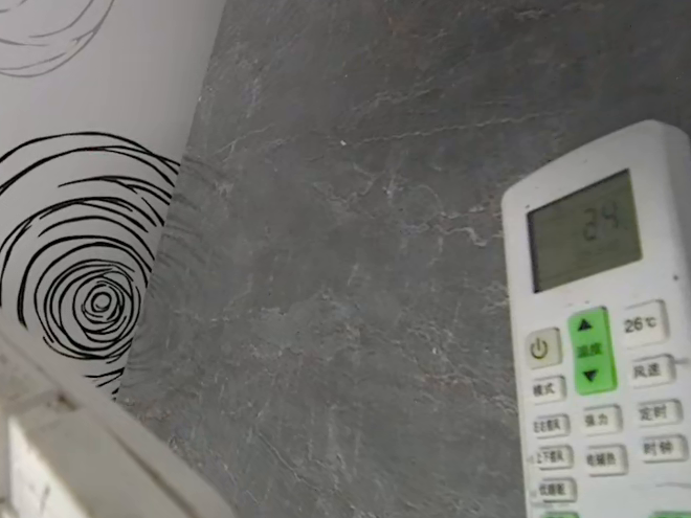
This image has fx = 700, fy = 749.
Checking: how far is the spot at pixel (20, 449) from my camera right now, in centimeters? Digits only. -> 8.0
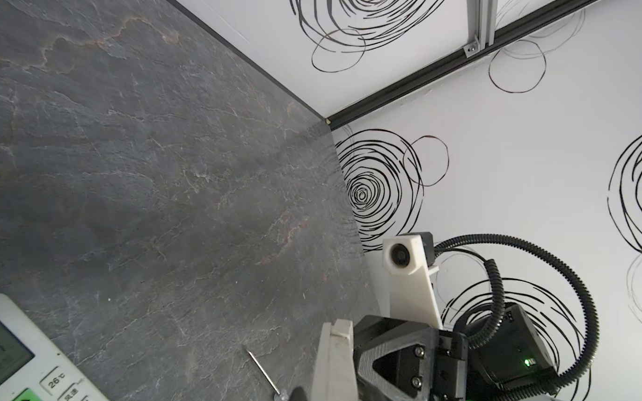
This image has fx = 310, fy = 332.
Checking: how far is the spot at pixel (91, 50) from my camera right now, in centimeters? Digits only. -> 30.2
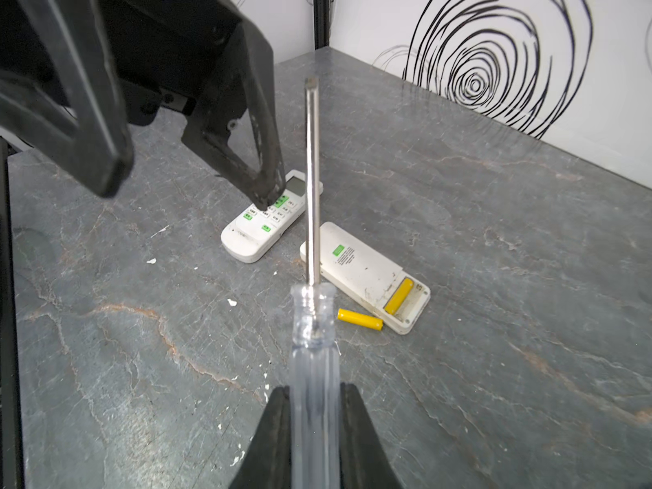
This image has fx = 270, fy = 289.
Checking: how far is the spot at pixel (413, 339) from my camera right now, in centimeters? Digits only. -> 26.3
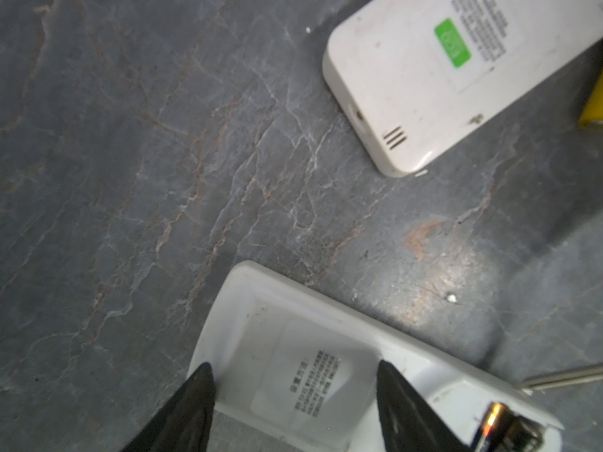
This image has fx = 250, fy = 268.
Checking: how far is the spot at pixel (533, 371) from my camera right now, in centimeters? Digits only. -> 11.5
